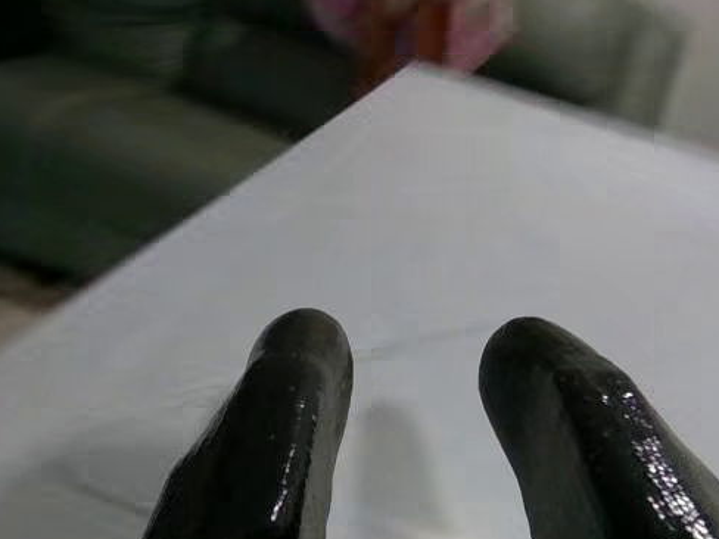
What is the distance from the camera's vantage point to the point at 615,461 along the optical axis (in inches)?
2.47

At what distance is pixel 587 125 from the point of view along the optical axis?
685mm

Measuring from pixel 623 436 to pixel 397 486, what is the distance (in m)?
0.09

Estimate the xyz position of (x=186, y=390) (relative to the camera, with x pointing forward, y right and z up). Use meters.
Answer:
(0.151, -0.044, -0.031)

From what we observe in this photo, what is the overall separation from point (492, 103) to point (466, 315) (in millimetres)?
485

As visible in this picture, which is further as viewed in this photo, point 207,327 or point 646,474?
point 207,327

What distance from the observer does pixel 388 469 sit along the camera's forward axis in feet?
0.48

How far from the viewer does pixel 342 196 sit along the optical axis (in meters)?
0.30

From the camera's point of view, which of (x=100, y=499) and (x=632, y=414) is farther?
(x=100, y=499)

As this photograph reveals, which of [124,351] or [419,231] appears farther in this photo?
[419,231]

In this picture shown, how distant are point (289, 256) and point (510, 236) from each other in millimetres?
137

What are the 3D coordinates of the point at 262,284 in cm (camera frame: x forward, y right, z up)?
(20.6, -3.3, -0.6)

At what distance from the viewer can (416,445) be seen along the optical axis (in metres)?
0.15

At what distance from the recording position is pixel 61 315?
0.16 meters

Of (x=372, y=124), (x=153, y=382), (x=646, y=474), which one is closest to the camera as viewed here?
(x=646, y=474)

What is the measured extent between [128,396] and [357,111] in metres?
0.37

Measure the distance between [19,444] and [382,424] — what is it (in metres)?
0.08

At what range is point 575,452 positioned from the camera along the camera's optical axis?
0.221 ft

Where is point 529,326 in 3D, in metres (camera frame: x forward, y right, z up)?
(0.098, 0.028, -0.009)

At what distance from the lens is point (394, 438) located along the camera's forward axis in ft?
0.51

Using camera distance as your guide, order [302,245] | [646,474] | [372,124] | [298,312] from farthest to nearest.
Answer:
[372,124], [302,245], [298,312], [646,474]

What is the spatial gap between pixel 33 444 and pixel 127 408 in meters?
0.02

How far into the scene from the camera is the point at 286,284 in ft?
0.69
